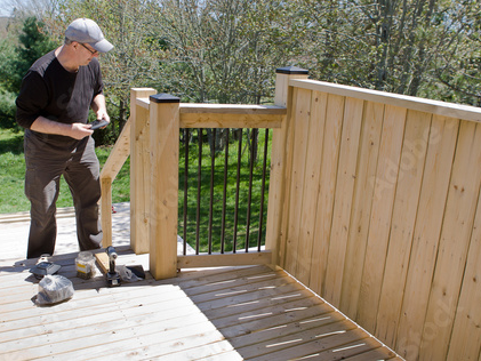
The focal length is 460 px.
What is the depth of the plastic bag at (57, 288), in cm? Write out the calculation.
Opposite edges: (37, 290), (74, 290)
Actual size ≈ 18.9 cm
Size in pixels = 74 - 37 = 37 px
Distance = focal length · actual size / size in pixels = 460 · 18.9 / 37 = 235.0 cm
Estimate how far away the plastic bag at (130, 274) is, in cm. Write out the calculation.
Opposite edges: (116, 272), (144, 272)
Actual size ≈ 16.0 cm
Size in pixels = 144 - 116 = 28 px
Distance = focal length · actual size / size in pixels = 460 · 16.0 / 28 = 262.9 cm
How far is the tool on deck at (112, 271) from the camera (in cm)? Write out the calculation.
Opposite edges: (109, 246), (114, 286)
Actual size ≈ 22.8 cm
Size in pixels = √((114 - 109)² + (286 - 246)²) = 40 px
Distance = focal length · actual size / size in pixels = 460 · 22.8 / 40 = 262.2 cm
